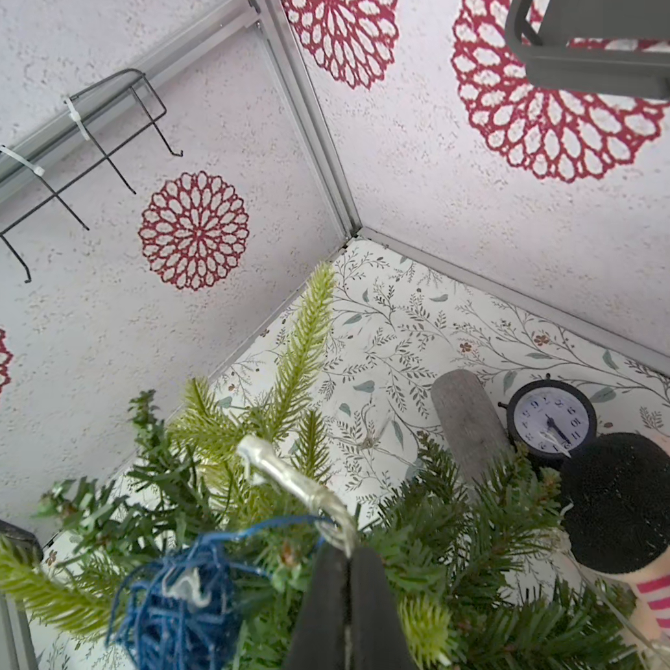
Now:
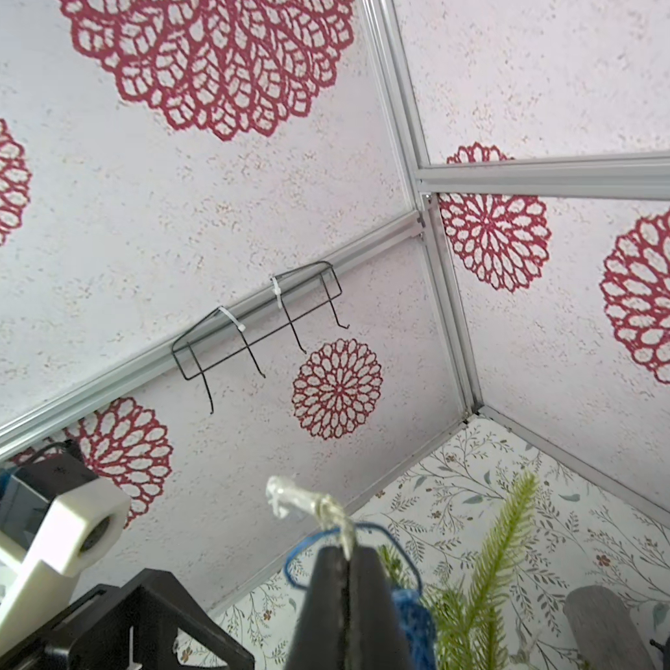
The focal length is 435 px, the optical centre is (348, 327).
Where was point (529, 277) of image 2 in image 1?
[382, 65]
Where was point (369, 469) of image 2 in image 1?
[252, 312]
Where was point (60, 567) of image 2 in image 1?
moved
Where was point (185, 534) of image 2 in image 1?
[57, 415]
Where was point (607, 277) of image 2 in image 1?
[457, 49]
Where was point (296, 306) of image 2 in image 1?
[110, 135]
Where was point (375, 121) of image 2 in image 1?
out of view
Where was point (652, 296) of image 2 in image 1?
[501, 65]
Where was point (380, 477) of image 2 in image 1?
[266, 318]
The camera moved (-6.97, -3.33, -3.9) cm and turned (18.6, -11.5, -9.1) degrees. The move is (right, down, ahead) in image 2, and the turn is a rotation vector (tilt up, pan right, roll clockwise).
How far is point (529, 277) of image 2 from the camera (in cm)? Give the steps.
In image 1: (382, 65)
Lens distortion: small, but non-square pixels can throw off triangulation
Depth ~ 61.2 cm
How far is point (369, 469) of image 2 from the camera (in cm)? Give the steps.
In image 1: (252, 312)
Lens distortion: small, but non-square pixels can throw off triangulation
Depth ~ 82.1 cm
